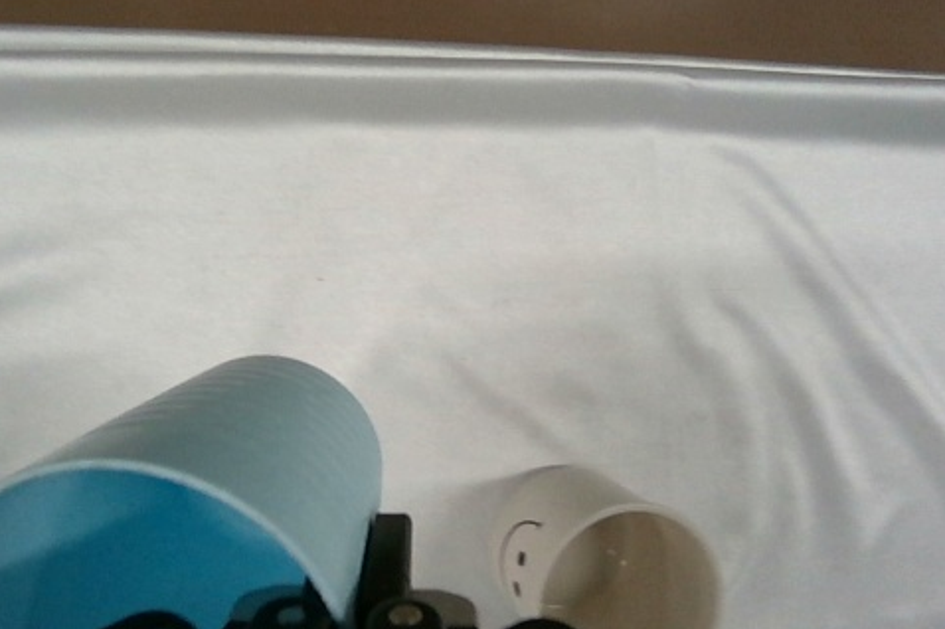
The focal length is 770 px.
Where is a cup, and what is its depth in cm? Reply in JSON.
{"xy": [592, 556], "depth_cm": 42.3}
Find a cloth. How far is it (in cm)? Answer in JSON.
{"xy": [728, 285], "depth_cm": 44.1}
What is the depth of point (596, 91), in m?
0.42
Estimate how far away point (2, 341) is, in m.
0.38
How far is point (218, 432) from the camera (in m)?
0.13
